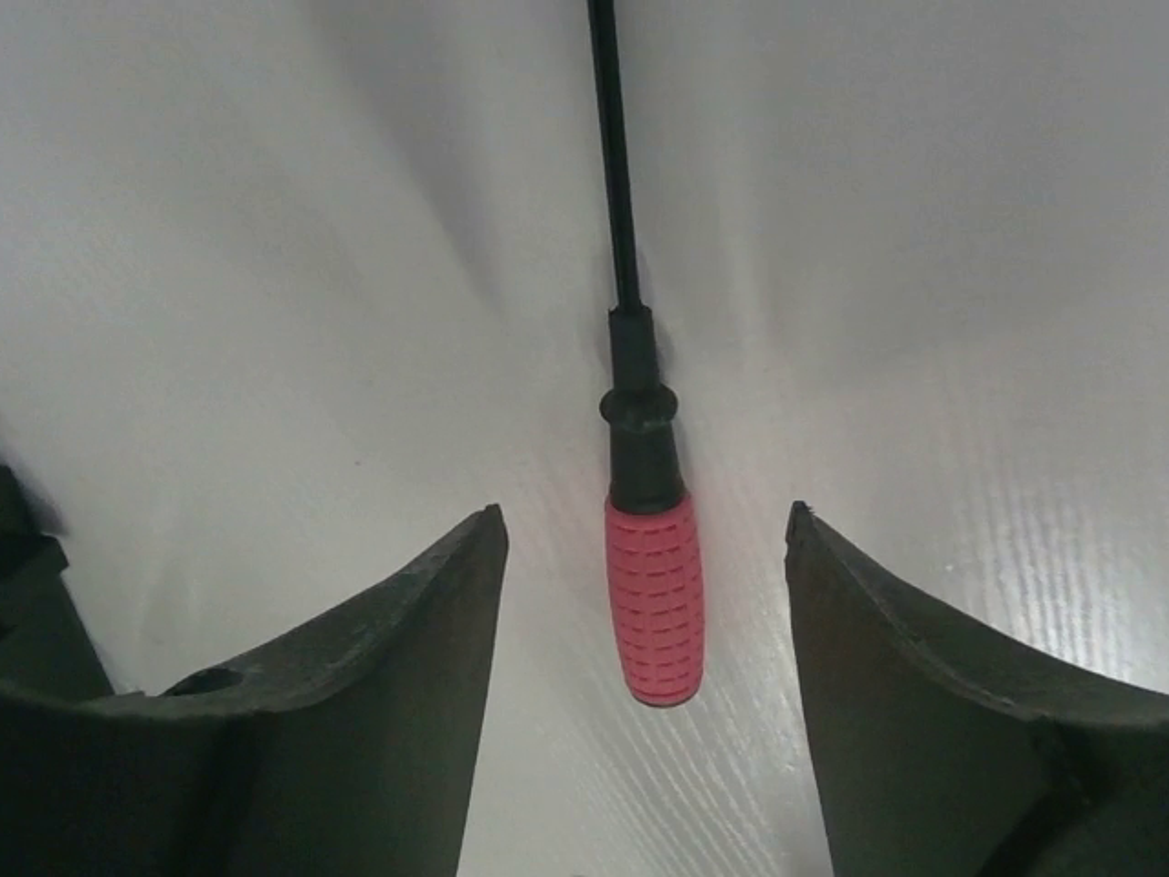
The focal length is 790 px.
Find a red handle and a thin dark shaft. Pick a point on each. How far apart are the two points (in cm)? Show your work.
Red handle: at (654, 539), depth ≈ 17.3 cm
Thin dark shaft: at (616, 128), depth ≈ 13.8 cm
Gap in the image plane ≈ 7.7 cm
Depth gap = 17.3 - 13.8 = 3.5 cm
Distance = √(gap in the image plane² + depth gap²) = √(7.7² + 3.5²) = 8.5 cm
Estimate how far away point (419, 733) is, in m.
0.092
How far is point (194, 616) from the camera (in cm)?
22.7
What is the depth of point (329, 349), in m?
0.173
